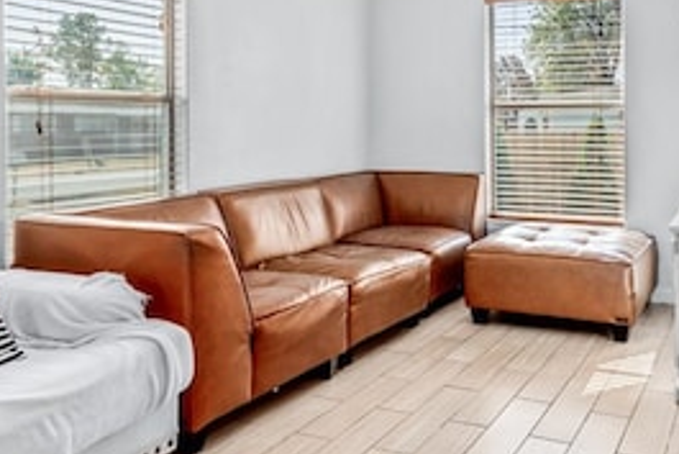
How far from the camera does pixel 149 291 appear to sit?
2.68 meters

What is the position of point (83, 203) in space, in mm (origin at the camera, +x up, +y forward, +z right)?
(133, 3464, -1127)

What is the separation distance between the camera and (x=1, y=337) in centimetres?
236

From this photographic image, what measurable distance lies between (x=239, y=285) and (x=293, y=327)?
15.2 inches

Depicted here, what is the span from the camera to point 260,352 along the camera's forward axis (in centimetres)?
291

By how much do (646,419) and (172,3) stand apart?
3035 mm

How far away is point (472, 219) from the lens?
15.5ft

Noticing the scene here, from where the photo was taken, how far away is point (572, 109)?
15.1 ft

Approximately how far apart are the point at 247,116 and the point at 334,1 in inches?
49.4

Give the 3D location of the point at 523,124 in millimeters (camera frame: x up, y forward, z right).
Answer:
(741, 4820, 1333)

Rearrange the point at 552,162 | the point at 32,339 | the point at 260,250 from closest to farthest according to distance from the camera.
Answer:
the point at 32,339, the point at 260,250, the point at 552,162

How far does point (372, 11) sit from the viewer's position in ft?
17.6

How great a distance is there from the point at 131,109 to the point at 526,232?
2.38m

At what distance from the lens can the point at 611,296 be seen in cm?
359

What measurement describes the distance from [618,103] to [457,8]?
1381 millimetres

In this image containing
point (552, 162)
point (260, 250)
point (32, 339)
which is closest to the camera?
point (32, 339)

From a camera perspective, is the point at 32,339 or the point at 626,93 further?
the point at 626,93

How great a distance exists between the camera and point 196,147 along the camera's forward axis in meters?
3.97

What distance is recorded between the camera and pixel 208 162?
160 inches

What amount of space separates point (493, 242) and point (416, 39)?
74.5 inches

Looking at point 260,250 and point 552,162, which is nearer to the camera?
point 260,250

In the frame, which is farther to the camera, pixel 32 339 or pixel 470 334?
pixel 470 334

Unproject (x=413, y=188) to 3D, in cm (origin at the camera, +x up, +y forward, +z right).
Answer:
(29, 498, 55)
